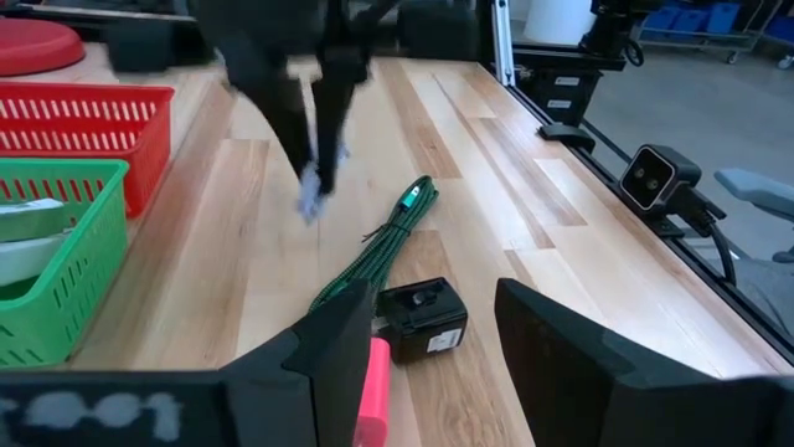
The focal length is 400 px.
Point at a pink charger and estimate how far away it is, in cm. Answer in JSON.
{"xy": [374, 410], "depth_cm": 16.1}
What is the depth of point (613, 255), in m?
0.308
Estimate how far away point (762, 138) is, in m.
2.450
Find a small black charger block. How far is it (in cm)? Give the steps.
Pixel: (423, 312)
Edge pixels: (380, 330), (465, 309)
Size in the image = √((465 − 380)² + (330 − 309)²) = 88 px
Real size ≈ 4.6 cm
Depth = focal length × real size ÷ size in the image = 400 × 4.6 ÷ 88 = 20.9 cm
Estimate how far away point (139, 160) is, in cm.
25.9
